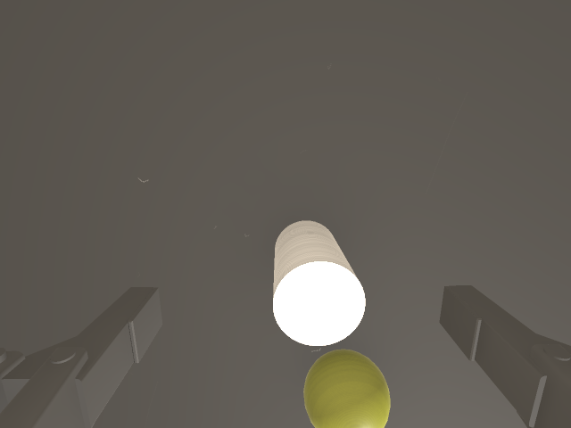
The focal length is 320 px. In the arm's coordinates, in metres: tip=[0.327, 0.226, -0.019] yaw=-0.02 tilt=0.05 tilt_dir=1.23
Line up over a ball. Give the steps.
Ball: pixel (346, 391)
Where the gripper would land: (293, 251)
Offset right in the image ≈ 0.020 m
Offset up in the image ≈ -0.050 m
Image right, in the arm's axes = (cos(yaw), sin(yaw)) = (cos(-0.02), sin(-0.02)) = (1.000, -0.020)
Image up, in the arm's axes = (-sin(yaw), cos(yaw)) = (0.020, 1.000)
Move = offset right × image right + offset up × image up = 0.020 × (1.000, -0.020) + (-0.050) × (0.020, 1.000) = (0.019, -0.050) m
New position = tip + move = (0.327, 0.226) + (0.019, -0.050) = (0.346, 0.176) m
Distance to move = √(0.019² + (-0.050)²) = 0.053 m
Lined up to begin with (within 0.02 m)? 0.053 ≥ 0.02, so no
